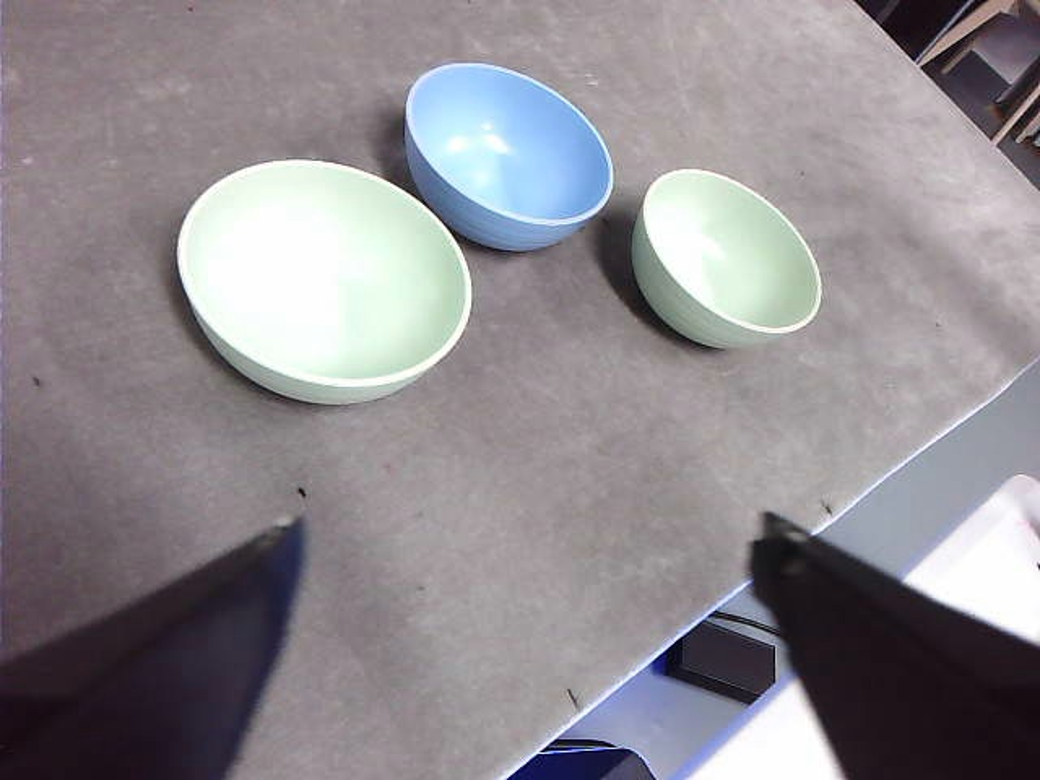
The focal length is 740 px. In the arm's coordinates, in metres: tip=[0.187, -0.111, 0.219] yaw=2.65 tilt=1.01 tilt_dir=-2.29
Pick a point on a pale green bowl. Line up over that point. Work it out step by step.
Pale green bowl: at (327, 283)
Where the gripper would land: (351, 749)
Error right in the picture ≈ -0.047 m
Error up in the picture ≈ 0.229 m
Picture right, in the arm's axes = (cos(yaw), sin(yaw)) = (cos(2.65), sin(2.65)) = (-0.882, 0.472)
Picture up, in the arm's axes = (-sin(yaw), cos(yaw)) = (-0.472, -0.882)
Move = error right · picture right + error up · picture up = -0.047 · (-0.882, 0.472) + 0.229 · (-0.472, -0.882) = (-0.067, -0.224) m
Goal = tip + move = (0.187, -0.111) + (-0.067, -0.224) = (0.120, -0.335) m
Length of the move = √((-0.067)² + (-0.224)²) = 0.234 m
Lined up to begin with (within 0.02 m)? 0.234 ≥ 0.02, so no
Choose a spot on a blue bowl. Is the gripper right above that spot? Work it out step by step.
Blue bowl: at (511, 166)
Where the gripper would land: (351, 749)
Error right in the picture ≈ 0.057 m
Error up in the picture ≈ 0.372 m
Picture right, in the arm's axes = (cos(yaw), sin(yaw)) = (cos(2.65), sin(2.65)) = (-0.882, 0.472)
Picture up, in the arm's axes = (-sin(yaw), cos(yaw)) = (-0.472, -0.882)
Move = error right · picture right + error up · picture up = 0.057 · (-0.882, 0.472) + 0.372 · (-0.472, -0.882) = (-0.226, -0.301) m
Goal = tip + move = (0.187, -0.111) + (-0.226, -0.301) = (-0.039, -0.412) m
Length of the move = √((-0.226)² + (-0.301)²) = 0.376 m
Lined up (within 0.02 m)? 0.376 ≥ 0.02, so no
